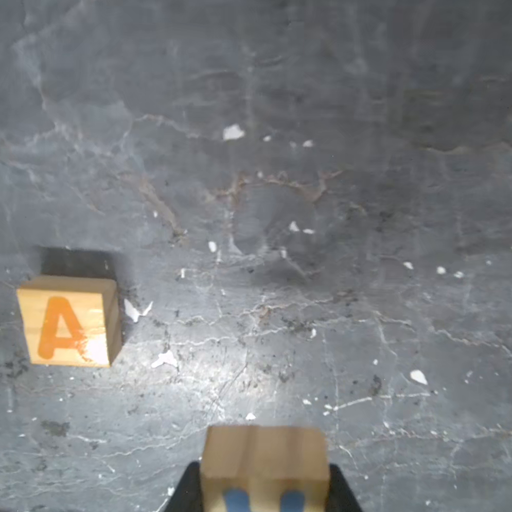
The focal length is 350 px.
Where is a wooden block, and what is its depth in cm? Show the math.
Pixel: (265, 467)
Opposite edges: (202, 492), (326, 495)
Span in pixels = √((326 − 202)² + (495 − 492)²) = 124 px
True span ≈ 2.9 cm
Distance = focal length × true span / span in pixels = 350 × 2.9 / 124 = 8.2 cm
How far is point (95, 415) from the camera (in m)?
0.16
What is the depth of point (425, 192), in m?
0.13
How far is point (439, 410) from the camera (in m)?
0.16
